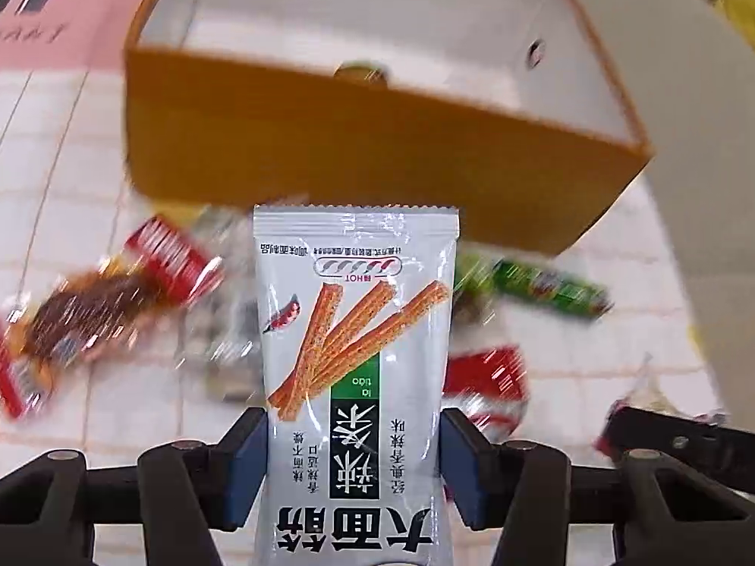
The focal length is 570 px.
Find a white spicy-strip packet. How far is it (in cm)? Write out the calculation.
Pixel: (354, 285)
Edges: (265, 392), (441, 392)
Size in pixels = 441 - 265 = 176 px
Physical size ≈ 4.7 cm
Distance = focal length × physical size / size in pixels = 570 × 4.7 / 176 = 15.2 cm
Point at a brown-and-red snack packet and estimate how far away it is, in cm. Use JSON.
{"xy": [97, 312], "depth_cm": 26.2}
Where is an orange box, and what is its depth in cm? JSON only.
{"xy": [506, 114], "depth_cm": 26.9}
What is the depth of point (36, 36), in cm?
36.4
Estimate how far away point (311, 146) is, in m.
0.286
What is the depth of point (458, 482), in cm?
12.1
